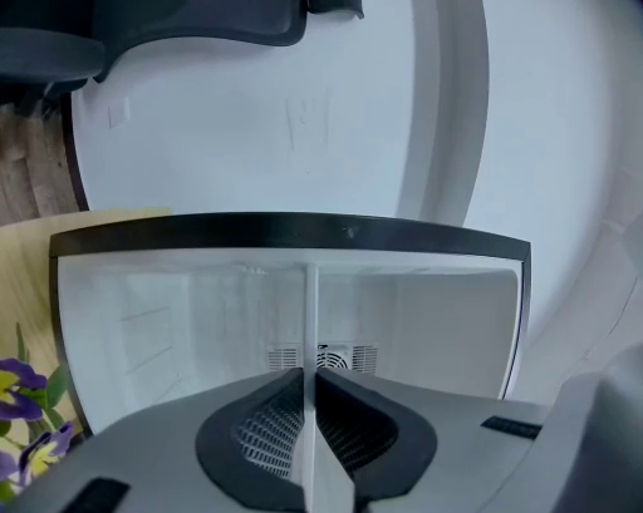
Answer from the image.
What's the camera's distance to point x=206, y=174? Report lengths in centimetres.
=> 49.8 cm
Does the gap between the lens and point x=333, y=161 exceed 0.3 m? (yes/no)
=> yes
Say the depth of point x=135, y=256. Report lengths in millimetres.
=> 99 mm
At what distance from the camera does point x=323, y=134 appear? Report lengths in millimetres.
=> 506 mm
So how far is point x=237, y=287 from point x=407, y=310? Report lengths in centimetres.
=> 28.2 cm
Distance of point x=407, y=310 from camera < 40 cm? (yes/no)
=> yes
